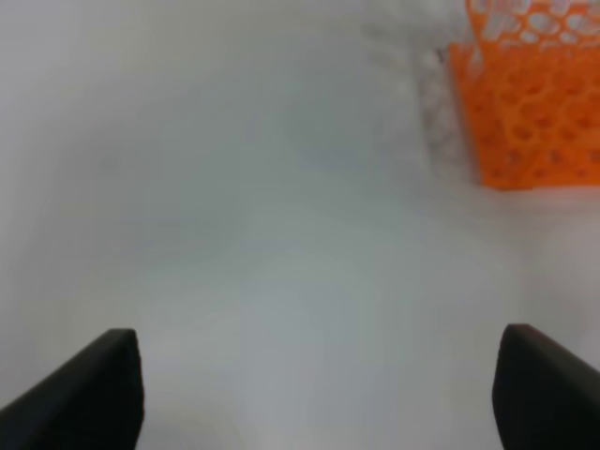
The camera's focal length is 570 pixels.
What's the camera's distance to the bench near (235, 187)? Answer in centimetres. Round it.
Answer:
I'd estimate 44 centimetres.
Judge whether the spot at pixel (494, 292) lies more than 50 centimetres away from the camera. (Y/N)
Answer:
N
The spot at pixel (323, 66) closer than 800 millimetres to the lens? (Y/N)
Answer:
Y
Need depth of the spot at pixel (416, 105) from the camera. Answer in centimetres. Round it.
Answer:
Depth: 51 centimetres.
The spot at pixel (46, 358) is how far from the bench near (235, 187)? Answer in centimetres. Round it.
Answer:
They're about 18 centimetres apart.
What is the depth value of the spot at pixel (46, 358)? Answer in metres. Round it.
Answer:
Looks like 0.35 metres.
